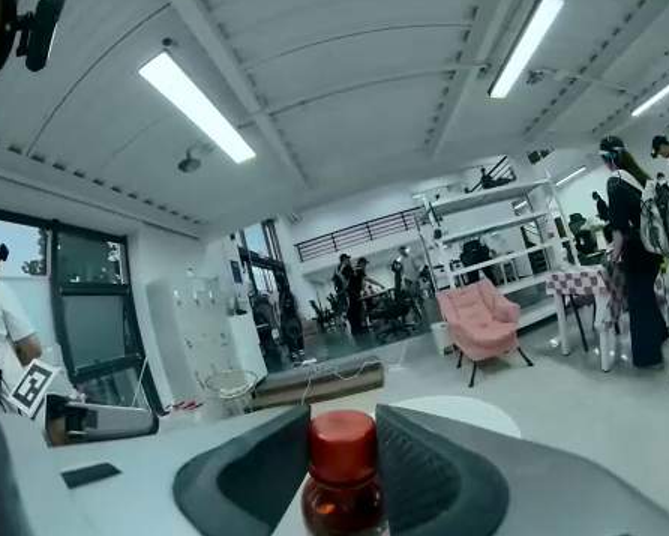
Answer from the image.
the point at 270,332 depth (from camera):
4.6 metres
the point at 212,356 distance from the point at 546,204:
5.2 metres
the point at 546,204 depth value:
2.7 metres
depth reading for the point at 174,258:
3.0 metres
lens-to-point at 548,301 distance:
2.7 metres
